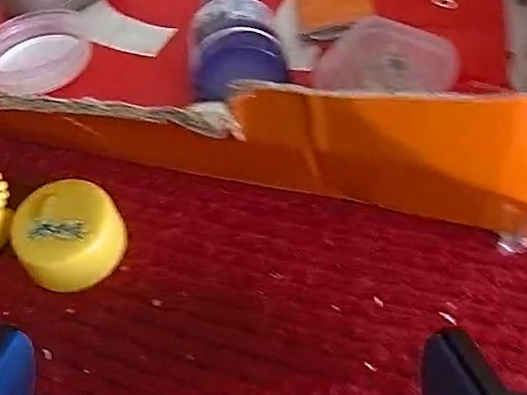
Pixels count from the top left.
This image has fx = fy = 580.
- To get to the yellow lid, must the purple bottle move right or left in the picture?
- Left
- Moving the yellow lid toward the purple bottle: up or down, as seen in the picture?
- Up
- Do you think the yellow lid is too wide for the gripper fingers if they open to 7 centimetres?
- Nope
